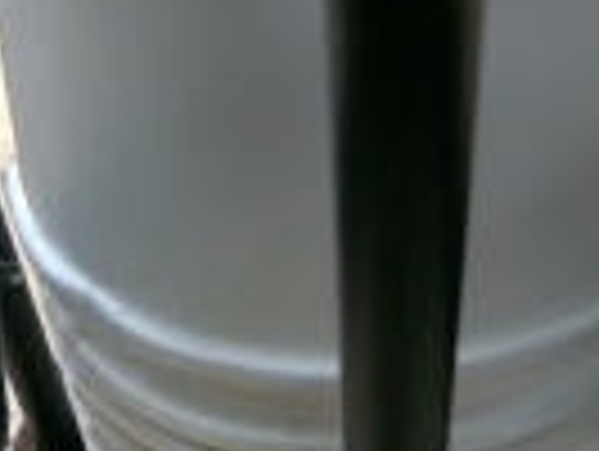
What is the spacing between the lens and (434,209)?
47 millimetres

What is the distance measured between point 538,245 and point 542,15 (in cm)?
2.3

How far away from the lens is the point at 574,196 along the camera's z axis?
7.9cm

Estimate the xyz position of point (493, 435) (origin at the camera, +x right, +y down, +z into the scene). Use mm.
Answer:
(17, 19, 88)

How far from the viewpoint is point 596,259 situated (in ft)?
0.276

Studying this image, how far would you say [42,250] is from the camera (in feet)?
0.270

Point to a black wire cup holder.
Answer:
(389,245)

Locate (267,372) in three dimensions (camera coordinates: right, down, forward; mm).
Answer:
(-2, 11, 72)

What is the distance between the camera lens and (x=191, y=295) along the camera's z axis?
7.2cm

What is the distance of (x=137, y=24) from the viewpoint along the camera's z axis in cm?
6.1

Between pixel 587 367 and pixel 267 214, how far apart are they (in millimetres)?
39

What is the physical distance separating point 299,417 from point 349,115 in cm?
3.7

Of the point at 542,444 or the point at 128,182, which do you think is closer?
the point at 128,182

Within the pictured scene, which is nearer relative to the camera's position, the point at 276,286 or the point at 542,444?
the point at 276,286

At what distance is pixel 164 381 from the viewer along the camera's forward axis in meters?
0.077

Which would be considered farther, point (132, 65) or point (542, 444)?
point (542, 444)

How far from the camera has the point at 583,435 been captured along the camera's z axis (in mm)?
95
